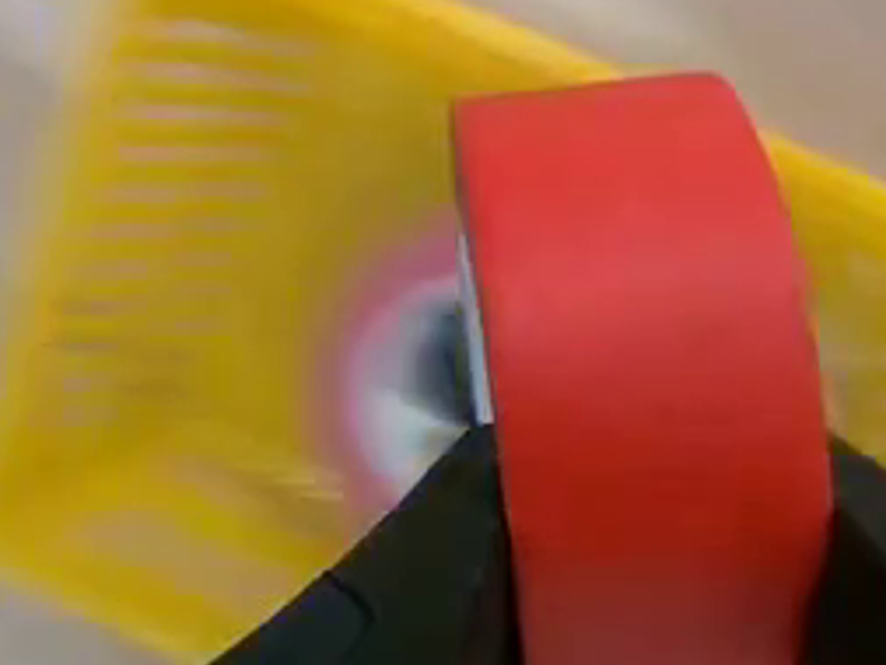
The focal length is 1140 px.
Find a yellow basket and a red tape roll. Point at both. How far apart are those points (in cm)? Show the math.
Yellow basket: pixel (204, 425), depth ~ 23.3 cm
Red tape roll: pixel (642, 295), depth ~ 8.4 cm
Offset across the image ~ 8.3 cm
Depth offset = 23.3 - 8.4 = 14.9 cm
Total distance = sqrt(offset across the image**2 + depth offset**2) = sqrt(8.3**2 + 14.9**2) = 17.1 cm
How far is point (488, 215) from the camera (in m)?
0.088
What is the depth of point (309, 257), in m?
0.225
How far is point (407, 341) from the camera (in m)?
0.218
